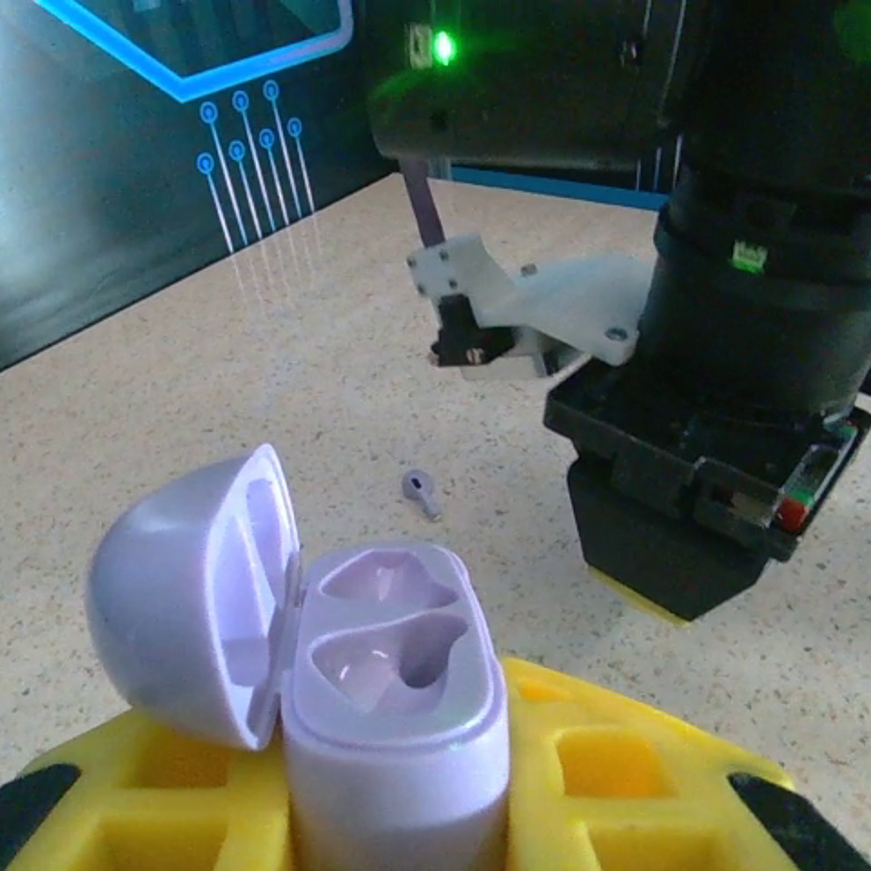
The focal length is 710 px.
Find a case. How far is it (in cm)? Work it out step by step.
Pixel: (362, 648)
Endpoints: (151, 496), (503, 825)
Size in the image = √((503 - 151)² + (825 - 496)²) = 482 px
Actual size ≈ 4.4 cm
Depth = focal length × actual size / size in the image = 710 × 4.4 / 482 = 6.5 cm
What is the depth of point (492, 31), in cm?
13.1
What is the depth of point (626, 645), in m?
0.289
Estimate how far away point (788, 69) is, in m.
0.132
